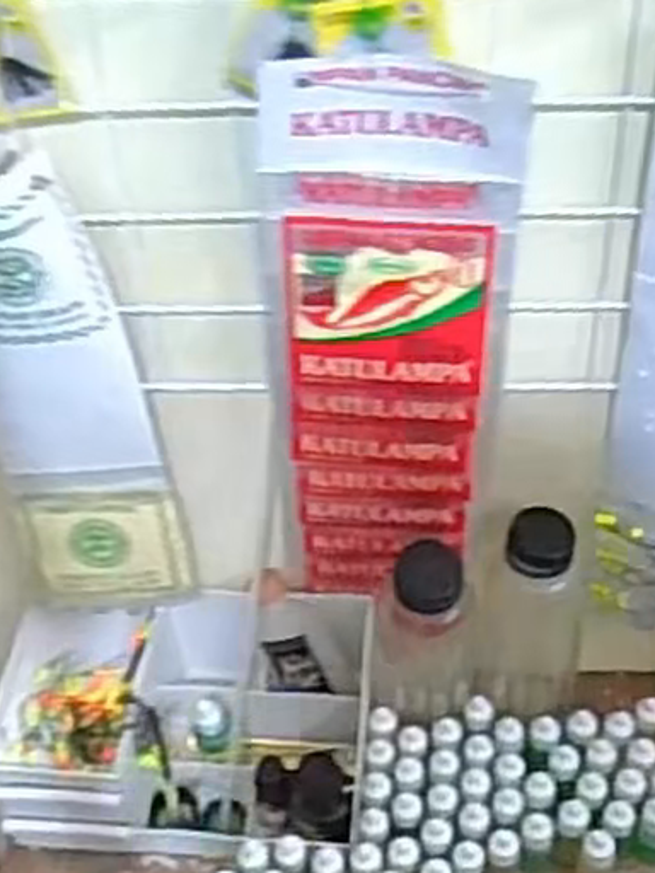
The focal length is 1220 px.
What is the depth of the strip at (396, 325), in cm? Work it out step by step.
Opposite edges: (373, 56), (373, 594)
Physical size ≈ 28.0 cm
Size in pixels = 594 - 56 = 538 px
Distance from the camera = focal length * physical size / size in pixels = 1220 * 28.0 / 538 = 63.5 cm
